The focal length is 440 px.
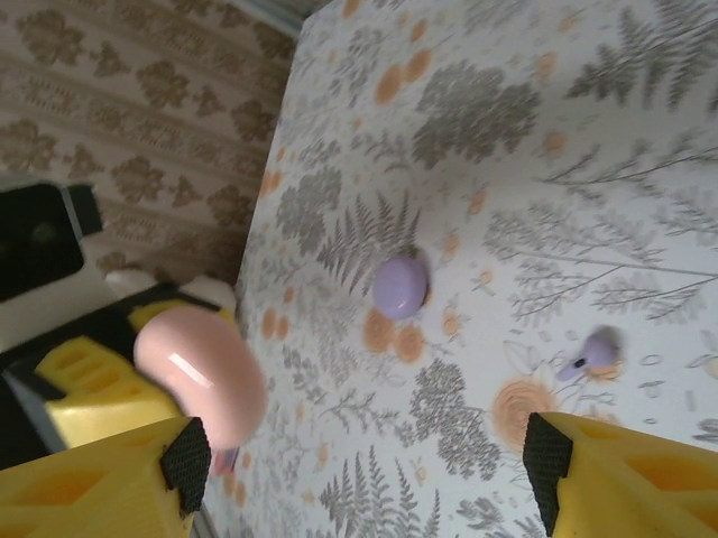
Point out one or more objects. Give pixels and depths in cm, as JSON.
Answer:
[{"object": "case", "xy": [204, 378], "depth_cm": 12.6}]

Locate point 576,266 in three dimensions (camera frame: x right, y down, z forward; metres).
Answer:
(0.118, -0.001, 0.240)

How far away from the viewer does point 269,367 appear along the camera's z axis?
0.514 meters

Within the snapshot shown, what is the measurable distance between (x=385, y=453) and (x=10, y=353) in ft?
0.818

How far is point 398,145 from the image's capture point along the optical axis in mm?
397

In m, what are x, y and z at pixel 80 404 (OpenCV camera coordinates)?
(-0.086, 0.041, 0.132)

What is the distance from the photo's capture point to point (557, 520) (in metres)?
0.081

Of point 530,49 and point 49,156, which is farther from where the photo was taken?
point 49,156

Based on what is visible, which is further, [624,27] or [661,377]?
[624,27]

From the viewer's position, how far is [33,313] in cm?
17.6

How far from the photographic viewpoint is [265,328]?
1.795 ft

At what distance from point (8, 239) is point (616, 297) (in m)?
0.270

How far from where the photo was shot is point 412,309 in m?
0.325

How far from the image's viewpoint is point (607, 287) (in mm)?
225

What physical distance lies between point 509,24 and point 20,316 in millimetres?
345

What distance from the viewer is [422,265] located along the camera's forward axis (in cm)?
34.0

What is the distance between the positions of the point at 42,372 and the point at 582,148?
27.8 cm

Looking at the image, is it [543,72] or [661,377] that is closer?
[661,377]
